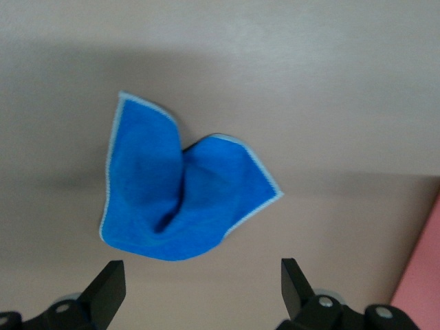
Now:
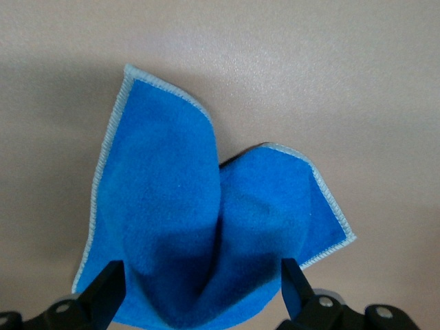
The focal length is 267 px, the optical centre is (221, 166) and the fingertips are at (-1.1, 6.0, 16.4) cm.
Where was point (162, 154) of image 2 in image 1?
[144, 145]
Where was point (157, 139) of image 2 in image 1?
[141, 137]
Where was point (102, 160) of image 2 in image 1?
[110, 150]
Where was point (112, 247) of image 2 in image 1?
[120, 203]
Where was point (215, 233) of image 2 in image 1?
[179, 190]
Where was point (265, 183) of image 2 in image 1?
[212, 159]
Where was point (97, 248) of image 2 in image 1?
[112, 205]
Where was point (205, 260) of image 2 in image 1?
[173, 206]
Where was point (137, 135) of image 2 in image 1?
[129, 134]
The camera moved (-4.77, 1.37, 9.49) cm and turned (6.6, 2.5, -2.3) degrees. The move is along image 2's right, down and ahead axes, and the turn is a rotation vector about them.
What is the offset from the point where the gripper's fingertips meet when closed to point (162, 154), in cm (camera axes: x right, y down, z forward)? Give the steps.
Match in image 1: (144, 145)
Lens distortion: small
Without the rotation = (144, 145) rotated by (-6.6, -2.5, 2.3) degrees = (132, 172)
Disparity in x = 132 - 162 = -30 px
Pixels from centre = 132 - 221 = -89 px
Depth = (focal length · move right - pixels from centre · move ahead) / disparity = (267 · (-4.77) - (-89) · 9.49) / (-30) = (-1273.59 - (-844.61)) / (-30) = -428.98 / (-30) = 14.3 cm
Right of the camera = (x - centre x) · depth / focal length = (162 - 221) · 14.3 / 267 = -3.2 cm
Down from the camera = (y - centre y) · depth / focal length = (154 - 166) · 14.3 / 267 = -0.6 cm
Offset = (right, down, depth) - fingertips = (-3.2, -0.6, 14.3) - (-1.1, 6.0, 16.4) = (-2.1, -6.6, -2.1) cm
Is that point where the fingertips would close? no
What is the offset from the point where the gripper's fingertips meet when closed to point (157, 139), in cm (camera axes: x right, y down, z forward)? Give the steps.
Match in image 1: (141, 137)
Lens distortion: small
Without the rotation = (141, 137) rotated by (-6.6, -2.5, 2.3) degrees = (129, 164)
Disparity in x = 129 - 157 = -28 px
Pixels from centre = 129 - 221 = -92 px
Depth = (focal length · move right - pixels from centre · move ahead) / disparity = (267 · (-4.77) - (-92) · 9.49) / (-28) = (-1273.59 - (-873.08)) / (-28) = -400.51 / (-28) = 14.3 cm
Right of the camera = (x - centre x) · depth / focal length = (157 - 221) · 14.3 / 267 = -3.4 cm
Down from the camera = (y - centre y) · depth / focal length = (139 - 166) · 14.3 / 267 = -1.4 cm
Offset = (right, down, depth) - fingertips = (-3.4, -1.4, 14.3) - (-1.1, 6.0, 16.4) = (-2.3, -7.4, -2.1) cm
Is that point where the fingertips would close? no
